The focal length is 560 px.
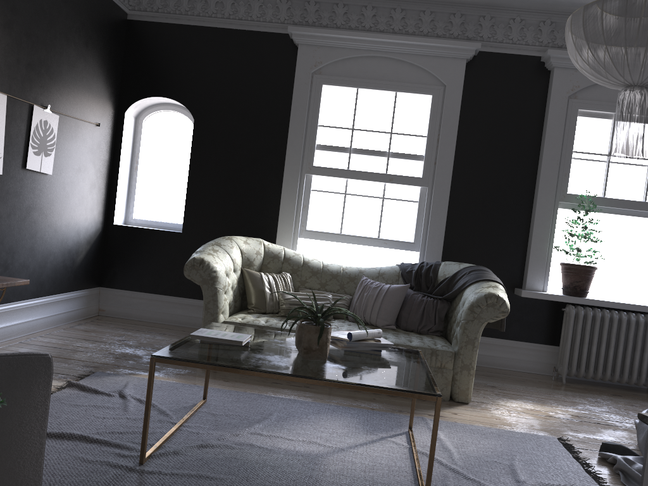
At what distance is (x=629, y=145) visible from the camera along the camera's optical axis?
297 centimetres

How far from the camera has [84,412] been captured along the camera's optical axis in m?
3.43

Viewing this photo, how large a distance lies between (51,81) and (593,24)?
457 centimetres

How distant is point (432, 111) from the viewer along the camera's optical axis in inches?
242

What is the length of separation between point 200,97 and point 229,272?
245 cm

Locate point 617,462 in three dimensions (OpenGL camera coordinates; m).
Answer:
(1.80, -1.27, -3.43)

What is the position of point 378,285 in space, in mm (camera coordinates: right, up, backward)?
(527, -297, -5404)

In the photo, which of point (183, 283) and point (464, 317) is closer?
point (464, 317)

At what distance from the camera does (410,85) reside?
20.2ft

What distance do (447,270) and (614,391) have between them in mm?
2212

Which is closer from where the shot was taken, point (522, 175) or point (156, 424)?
point (156, 424)

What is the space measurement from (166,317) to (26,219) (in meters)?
1.98

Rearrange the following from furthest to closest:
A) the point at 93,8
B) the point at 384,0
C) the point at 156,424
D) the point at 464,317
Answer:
the point at 384,0
the point at 93,8
the point at 464,317
the point at 156,424

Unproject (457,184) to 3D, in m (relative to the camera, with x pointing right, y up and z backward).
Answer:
(1.49, 0.78, -6.25)

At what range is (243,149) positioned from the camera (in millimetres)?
6436

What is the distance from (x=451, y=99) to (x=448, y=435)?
12.3ft

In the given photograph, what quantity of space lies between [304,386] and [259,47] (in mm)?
3917

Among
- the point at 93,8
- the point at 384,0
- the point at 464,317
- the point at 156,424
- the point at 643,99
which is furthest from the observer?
the point at 384,0

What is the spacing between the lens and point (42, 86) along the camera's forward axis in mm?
5074

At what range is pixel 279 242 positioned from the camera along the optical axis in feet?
20.6

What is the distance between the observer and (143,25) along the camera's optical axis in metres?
6.49

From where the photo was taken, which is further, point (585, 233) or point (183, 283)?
point (183, 283)

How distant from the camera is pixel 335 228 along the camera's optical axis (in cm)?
634
